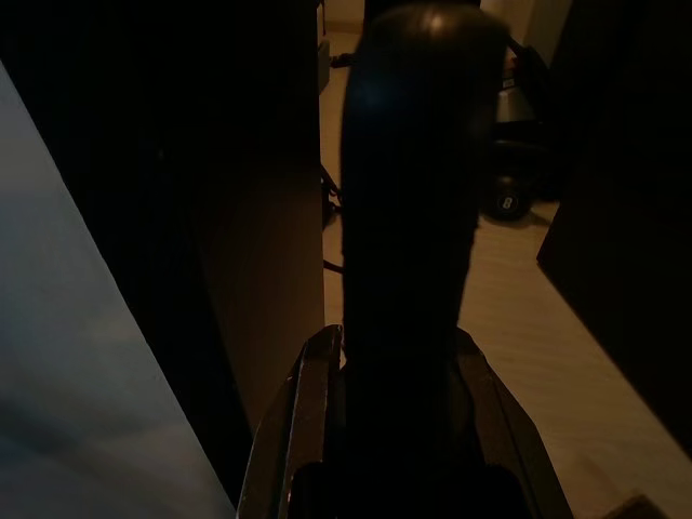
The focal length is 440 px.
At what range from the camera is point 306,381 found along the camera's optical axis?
0.080 meters

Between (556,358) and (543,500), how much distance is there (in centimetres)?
94.6

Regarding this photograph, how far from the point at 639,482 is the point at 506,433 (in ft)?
2.992

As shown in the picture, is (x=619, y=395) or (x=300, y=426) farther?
(x=619, y=395)

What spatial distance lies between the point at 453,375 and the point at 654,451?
3.149 ft

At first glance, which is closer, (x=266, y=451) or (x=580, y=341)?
(x=266, y=451)

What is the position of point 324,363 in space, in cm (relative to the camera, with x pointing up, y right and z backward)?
(-2.1, -0.4, -8.3)

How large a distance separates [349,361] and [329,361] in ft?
0.051

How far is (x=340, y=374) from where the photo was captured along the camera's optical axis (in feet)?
0.263

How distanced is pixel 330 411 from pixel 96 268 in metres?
0.079

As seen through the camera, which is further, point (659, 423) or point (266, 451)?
point (659, 423)

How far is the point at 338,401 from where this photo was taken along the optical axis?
75 mm

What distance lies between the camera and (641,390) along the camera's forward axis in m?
0.839

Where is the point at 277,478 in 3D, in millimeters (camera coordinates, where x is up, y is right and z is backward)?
(-34, -10, -66)

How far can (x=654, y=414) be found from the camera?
827mm

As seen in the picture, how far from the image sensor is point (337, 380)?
7.9 centimetres

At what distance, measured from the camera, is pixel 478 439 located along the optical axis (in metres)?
0.070

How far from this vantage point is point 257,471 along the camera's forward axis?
0.067 m

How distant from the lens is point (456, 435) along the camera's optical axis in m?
0.070

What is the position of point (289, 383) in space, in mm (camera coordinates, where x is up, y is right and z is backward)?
(-24, -11, -81)
